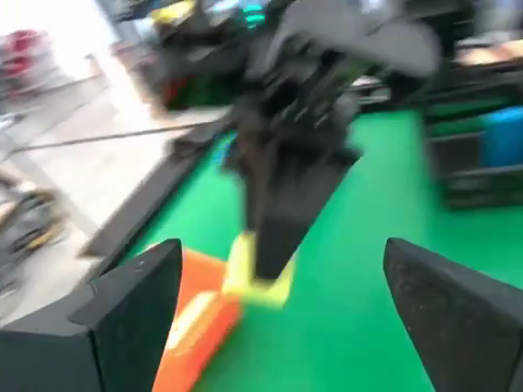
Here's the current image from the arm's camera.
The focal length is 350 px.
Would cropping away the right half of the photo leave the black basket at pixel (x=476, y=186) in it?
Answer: No.
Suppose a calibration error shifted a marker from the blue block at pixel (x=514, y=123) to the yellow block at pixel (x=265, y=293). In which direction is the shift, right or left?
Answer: Left.
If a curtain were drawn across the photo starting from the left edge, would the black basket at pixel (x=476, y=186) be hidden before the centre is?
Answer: No.
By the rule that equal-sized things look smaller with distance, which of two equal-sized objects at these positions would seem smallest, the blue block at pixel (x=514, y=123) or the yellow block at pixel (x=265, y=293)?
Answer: The blue block.
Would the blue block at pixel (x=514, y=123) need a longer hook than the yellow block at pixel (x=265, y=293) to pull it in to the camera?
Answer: Yes.
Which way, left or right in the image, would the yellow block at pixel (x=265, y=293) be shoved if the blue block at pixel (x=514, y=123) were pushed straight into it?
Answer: Left.
